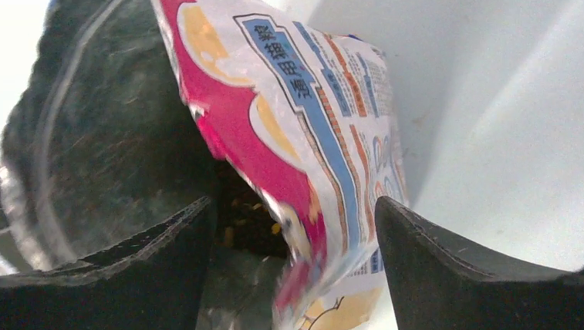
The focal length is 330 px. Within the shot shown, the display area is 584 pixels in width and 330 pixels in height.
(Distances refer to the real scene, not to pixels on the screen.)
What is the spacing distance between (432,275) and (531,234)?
381 mm

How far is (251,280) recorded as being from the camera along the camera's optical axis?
28.1 cm

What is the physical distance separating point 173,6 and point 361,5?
1.068ft

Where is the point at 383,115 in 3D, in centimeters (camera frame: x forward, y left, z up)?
(25.3, -7.0, 3.8)

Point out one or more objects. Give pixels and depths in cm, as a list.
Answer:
- pet food [250, 226]: 33.6 cm
- plastic package [306, 131]: 15.6 cm

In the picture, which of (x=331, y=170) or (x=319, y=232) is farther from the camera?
(x=331, y=170)

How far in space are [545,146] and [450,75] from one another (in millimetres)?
132

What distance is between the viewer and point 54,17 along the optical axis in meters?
0.140

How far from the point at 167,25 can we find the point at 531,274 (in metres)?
0.144

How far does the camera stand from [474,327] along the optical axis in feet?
0.216

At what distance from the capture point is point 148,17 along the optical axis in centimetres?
19.2

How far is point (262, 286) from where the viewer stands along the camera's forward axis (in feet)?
0.897

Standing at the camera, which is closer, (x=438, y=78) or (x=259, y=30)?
(x=259, y=30)

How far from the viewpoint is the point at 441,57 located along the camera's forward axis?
1.277ft

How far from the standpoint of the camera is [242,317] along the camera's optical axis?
23.5cm

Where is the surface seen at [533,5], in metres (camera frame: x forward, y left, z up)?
(0.364, -0.271, 0.180)

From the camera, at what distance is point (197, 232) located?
0.121 metres

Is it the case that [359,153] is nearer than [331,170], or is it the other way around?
[331,170]
